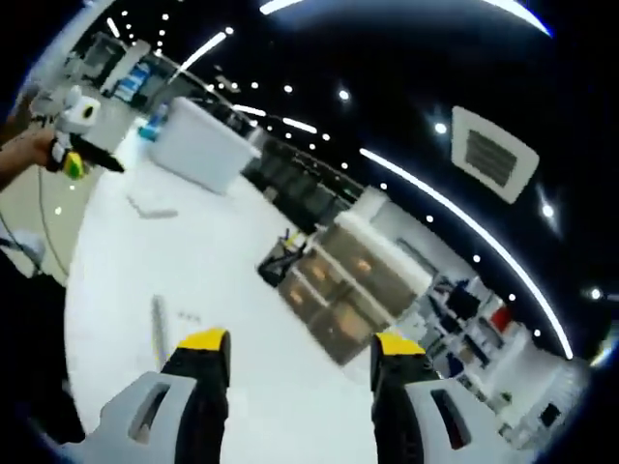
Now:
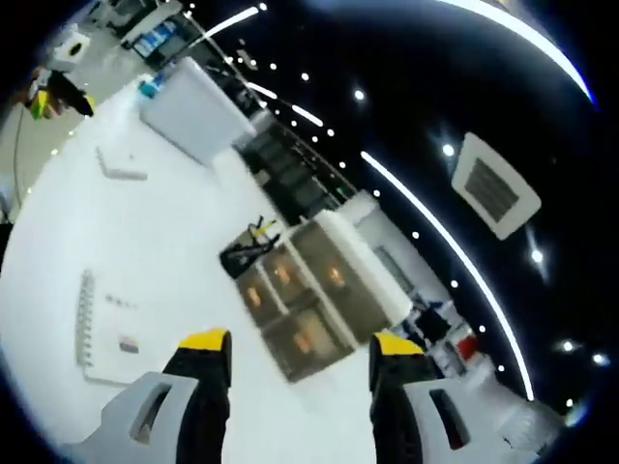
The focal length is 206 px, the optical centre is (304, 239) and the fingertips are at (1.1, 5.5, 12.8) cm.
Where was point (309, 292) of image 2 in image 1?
[343, 284]
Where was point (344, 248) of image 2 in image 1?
[368, 242]
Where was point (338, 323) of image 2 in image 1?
[372, 305]
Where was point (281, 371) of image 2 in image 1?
[330, 357]
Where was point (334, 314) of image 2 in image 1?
[369, 298]
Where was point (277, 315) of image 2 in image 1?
[318, 309]
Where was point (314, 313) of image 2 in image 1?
[347, 303]
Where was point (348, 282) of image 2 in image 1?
[375, 268]
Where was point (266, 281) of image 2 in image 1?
[304, 282]
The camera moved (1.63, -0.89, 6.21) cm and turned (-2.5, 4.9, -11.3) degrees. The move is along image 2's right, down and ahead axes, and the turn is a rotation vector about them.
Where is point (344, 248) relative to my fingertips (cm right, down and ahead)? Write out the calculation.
Match in image 1: (368, 242)
Lens distortion: small
Without the rotation = (368, 242) rotated by (2.5, -4.9, 11.3) degrees = (348, 244)
Shift in x = 348 - 344 = 4 px, too small to triangulate
Depth by eye: about 32.1 cm
Right of the camera: about 6.4 cm
Down from the camera: about 1.5 cm
Offset = (right, down, depth) - fingertips = (6.4, 1.5, 32.1) - (1.1, 5.5, 12.8) = (5.3, -4.0, 19.3) cm
Would closing now pinch that exact spot? no
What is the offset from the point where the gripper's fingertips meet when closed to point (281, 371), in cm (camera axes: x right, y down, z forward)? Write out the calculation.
Match in image 1: (330, 357)
Lens distortion: too large to triangulate
Depth by eye: about 29.8 cm
Right of the camera: about -3.8 cm
Down from the camera: about 22.7 cm
Offset = (right, down, depth) - fingertips = (-3.8, 22.7, 29.8) - (1.1, 5.5, 12.8) = (-4.9, 17.2, 17.0) cm
Would closing now pinch that exact spot? no
